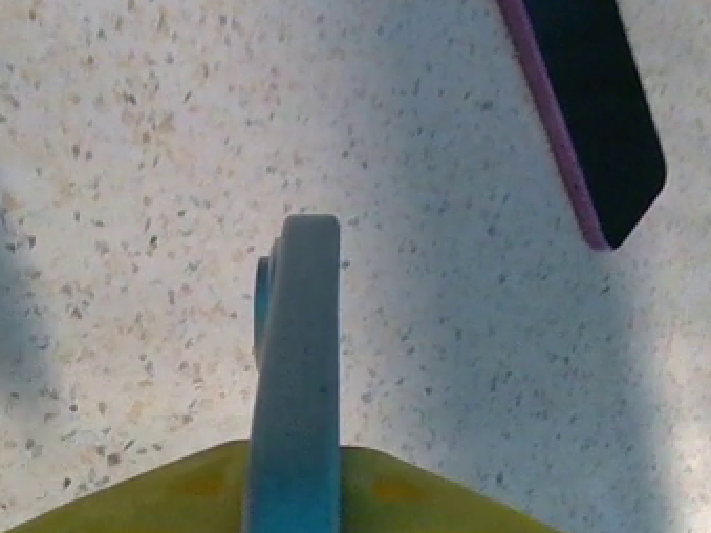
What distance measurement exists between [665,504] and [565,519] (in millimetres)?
83

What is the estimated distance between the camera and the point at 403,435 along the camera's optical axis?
25.4cm

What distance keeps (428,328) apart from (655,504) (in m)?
0.168

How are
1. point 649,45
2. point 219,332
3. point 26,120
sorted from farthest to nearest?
point 649,45, point 219,332, point 26,120

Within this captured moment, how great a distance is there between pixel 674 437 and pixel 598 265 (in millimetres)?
97

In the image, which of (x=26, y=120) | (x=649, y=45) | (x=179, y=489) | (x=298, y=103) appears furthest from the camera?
(x=649, y=45)

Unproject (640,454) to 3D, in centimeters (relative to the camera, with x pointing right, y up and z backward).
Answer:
(11.9, -7.8, -36.2)

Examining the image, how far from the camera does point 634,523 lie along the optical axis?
1.168 feet

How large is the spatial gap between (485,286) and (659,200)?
14.3cm

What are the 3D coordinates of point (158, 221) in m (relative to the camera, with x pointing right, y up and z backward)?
(-0.048, 0.011, -0.193)

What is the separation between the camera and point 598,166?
0.333 meters

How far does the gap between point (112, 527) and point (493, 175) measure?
23.9 centimetres

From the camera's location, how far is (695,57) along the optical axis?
42.9 centimetres

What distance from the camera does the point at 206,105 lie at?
20.4cm

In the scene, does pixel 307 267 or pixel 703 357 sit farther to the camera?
pixel 703 357

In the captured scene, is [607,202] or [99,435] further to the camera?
[607,202]

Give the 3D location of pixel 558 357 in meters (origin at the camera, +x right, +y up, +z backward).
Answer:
(0.076, -0.034, -0.320)

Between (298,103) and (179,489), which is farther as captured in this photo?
(298,103)

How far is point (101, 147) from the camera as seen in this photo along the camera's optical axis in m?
0.183

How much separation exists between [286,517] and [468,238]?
0.724 feet

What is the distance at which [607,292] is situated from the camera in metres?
0.349

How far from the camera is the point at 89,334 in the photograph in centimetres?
18.0

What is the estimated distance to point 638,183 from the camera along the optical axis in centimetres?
35.8
